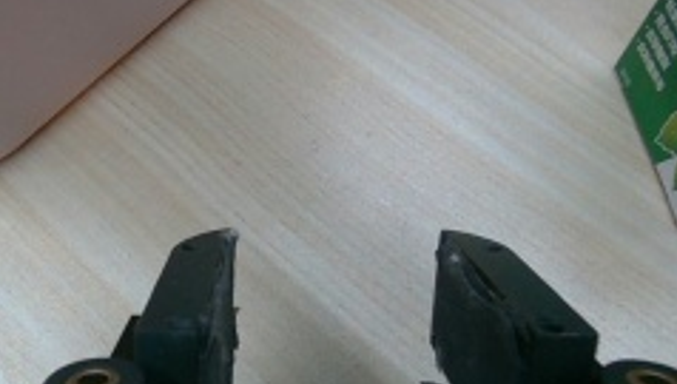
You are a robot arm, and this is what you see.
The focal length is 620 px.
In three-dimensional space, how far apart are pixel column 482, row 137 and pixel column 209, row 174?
6.5 cm.
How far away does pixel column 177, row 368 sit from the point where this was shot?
7.0 cm.
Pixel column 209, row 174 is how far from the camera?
14.4 cm.
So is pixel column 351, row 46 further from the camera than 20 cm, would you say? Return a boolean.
False
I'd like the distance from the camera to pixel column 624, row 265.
13.7 cm.
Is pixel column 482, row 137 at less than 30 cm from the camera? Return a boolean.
True
